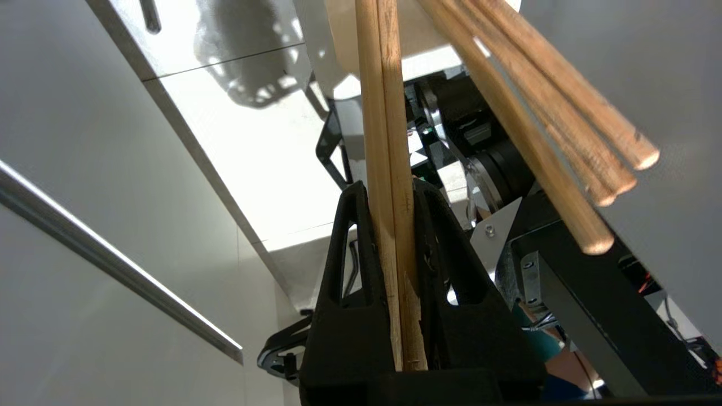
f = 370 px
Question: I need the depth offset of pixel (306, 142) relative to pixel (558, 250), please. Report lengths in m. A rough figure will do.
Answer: 0.55 m

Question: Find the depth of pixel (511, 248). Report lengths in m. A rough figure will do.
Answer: 0.36 m

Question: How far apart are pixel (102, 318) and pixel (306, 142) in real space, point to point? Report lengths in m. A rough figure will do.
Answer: 0.59 m

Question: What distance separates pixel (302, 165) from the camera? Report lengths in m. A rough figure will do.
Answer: 0.94 m

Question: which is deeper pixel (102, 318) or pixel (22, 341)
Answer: Pixel (102, 318)

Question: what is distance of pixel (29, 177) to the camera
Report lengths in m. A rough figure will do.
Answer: 0.33 m

